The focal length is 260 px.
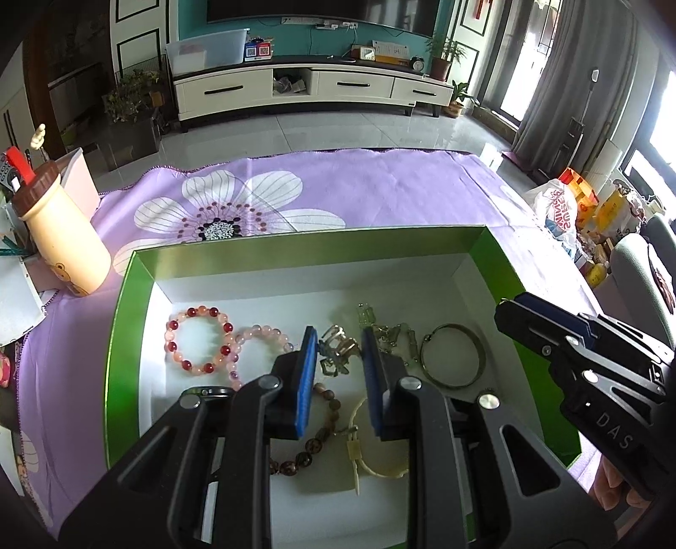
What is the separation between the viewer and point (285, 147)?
4.025 feet

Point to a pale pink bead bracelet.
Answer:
[264, 334]

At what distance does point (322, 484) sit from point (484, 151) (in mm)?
2178

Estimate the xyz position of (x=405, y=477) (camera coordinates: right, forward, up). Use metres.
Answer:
(0.048, 0.134, -0.148)

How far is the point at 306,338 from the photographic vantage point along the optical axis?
111 mm

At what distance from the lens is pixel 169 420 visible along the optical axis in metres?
0.055

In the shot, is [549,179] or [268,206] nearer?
[268,206]

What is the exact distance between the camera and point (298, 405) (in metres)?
0.072

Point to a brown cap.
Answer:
(36, 188)

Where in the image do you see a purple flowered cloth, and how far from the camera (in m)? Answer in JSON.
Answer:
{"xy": [380, 190], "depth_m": 0.325}

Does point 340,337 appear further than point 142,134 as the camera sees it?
No

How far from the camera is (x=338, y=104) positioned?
1.546 m

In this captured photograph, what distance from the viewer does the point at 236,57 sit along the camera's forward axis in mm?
1047

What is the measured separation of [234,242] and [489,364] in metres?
0.224

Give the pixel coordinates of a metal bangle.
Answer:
(454,355)

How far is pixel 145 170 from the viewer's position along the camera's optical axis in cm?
104.3

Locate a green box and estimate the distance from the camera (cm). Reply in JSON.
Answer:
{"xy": [127, 304], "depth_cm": 12.3}

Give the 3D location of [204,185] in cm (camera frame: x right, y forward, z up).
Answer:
(-17.5, 29.7, 10.8)

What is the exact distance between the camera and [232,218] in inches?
10.48

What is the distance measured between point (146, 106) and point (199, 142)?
52.1 centimetres

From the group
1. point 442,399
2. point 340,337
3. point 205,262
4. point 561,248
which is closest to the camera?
point 442,399

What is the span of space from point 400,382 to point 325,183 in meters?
0.284

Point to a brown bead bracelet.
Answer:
[313,439]
